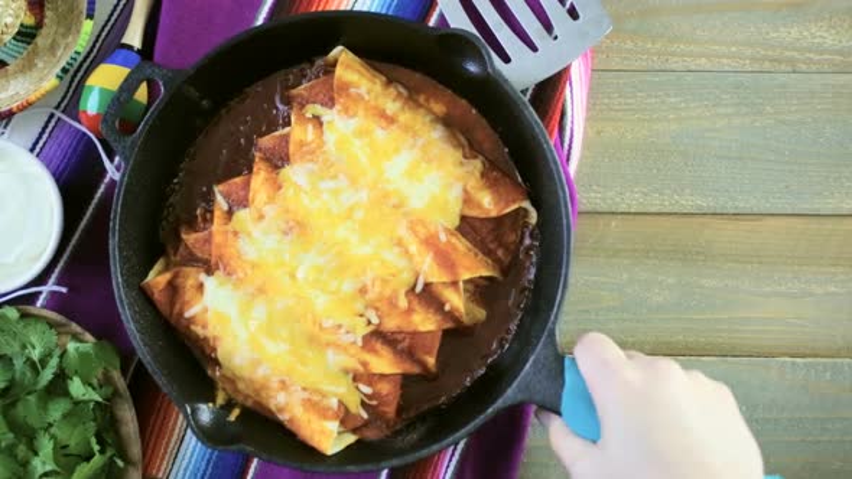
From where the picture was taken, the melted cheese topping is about 83.3 centimeters away.
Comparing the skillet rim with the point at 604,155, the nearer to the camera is the skillet rim.
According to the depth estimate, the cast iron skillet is 87.8 centimeters from the camera.
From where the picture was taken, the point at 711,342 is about 97.8 centimeters away.
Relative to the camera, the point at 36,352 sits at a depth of 86.3 centimeters.
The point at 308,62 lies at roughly 89.1 centimeters from the camera.
